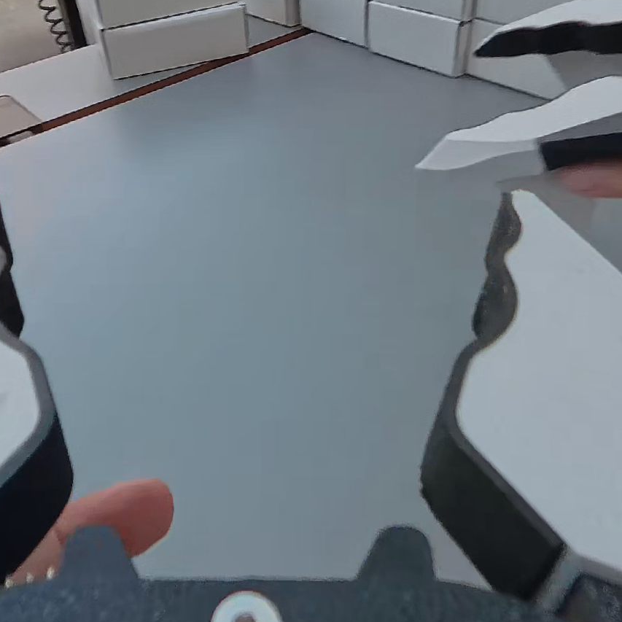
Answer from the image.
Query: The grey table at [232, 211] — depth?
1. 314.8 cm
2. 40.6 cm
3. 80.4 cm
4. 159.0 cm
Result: 2. 40.6 cm
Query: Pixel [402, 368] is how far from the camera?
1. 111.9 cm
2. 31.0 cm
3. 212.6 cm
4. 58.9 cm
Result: 2. 31.0 cm
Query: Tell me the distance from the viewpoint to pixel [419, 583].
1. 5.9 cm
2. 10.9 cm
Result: 1. 5.9 cm
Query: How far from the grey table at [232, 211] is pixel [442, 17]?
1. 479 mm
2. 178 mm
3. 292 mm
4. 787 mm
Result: 3. 292 mm
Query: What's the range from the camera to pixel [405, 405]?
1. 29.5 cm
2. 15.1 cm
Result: 1. 29.5 cm
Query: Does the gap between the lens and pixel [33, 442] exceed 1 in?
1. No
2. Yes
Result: 2. Yes
